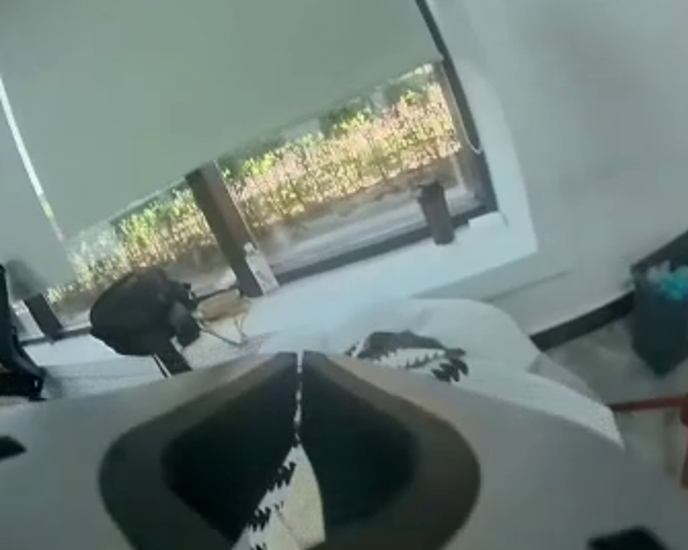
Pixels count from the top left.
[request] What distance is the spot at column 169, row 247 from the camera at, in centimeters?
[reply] 124.2 centimeters.
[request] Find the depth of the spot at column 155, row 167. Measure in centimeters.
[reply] 91.4 centimeters.
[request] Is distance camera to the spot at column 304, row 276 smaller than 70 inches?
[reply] Yes.
